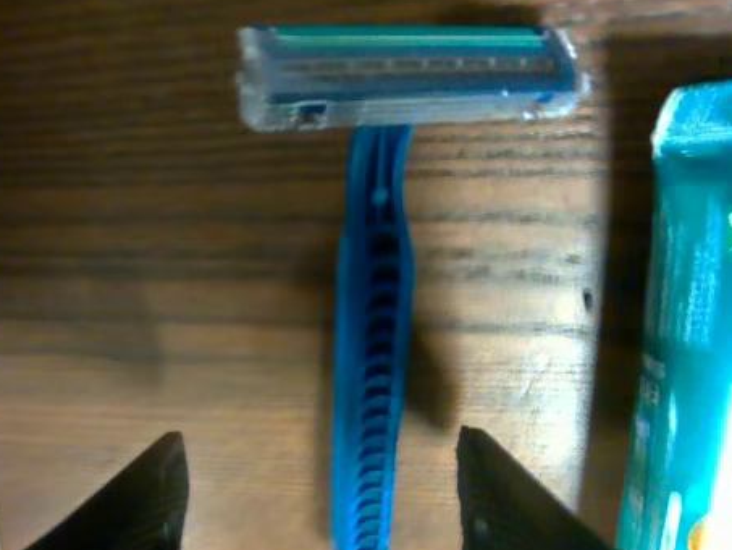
What's the as-the-crow-flies distance from the surface at (595, 12) to the surface at (249, 246)? 2.5in
Kindly provide the distance between the surface at (535, 131) and the surface at (702, 91). 0.8in
Does the gap between the lens and the surface at (535, 131) exceed 5in? Write 1 for yes and 0 for no. 0
Could you work out the distance between the surface at (75, 275) and the surface at (62, 371)? 1.0in
Depth of the surface at (702, 91) from the viewer? 2.9in
Who's farther from the camera here, the surface at (75, 275) or the surface at (595, 12)? the surface at (75, 275)
